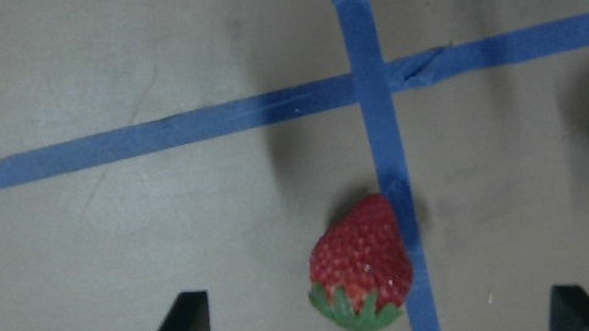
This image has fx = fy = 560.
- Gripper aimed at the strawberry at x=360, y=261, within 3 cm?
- yes
